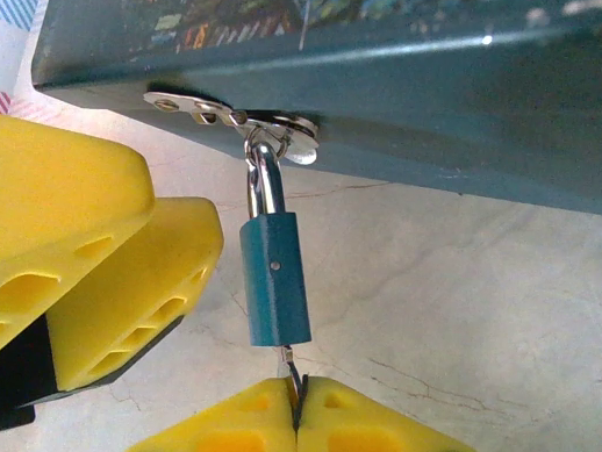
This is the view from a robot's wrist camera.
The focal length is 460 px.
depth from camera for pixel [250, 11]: The distance between the lens and pixel [250, 11] is 67 mm.
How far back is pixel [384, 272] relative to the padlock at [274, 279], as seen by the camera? With the padlock at [274, 279] set to zero depth, pixel [384, 272] sits at 36 mm.
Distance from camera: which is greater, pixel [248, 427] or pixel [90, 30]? Between pixel [248, 427] and pixel [90, 30], the one lying at greater depth is pixel [90, 30].
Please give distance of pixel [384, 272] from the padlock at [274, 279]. The actual distance between pixel [384, 272] and the padlock at [274, 279] is close to 45 mm.
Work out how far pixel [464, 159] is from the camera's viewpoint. Seen from the camera, pixel [464, 159] lies at a depth of 85 mm.
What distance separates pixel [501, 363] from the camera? The image puts pixel [501, 363] at a depth of 98 mm.
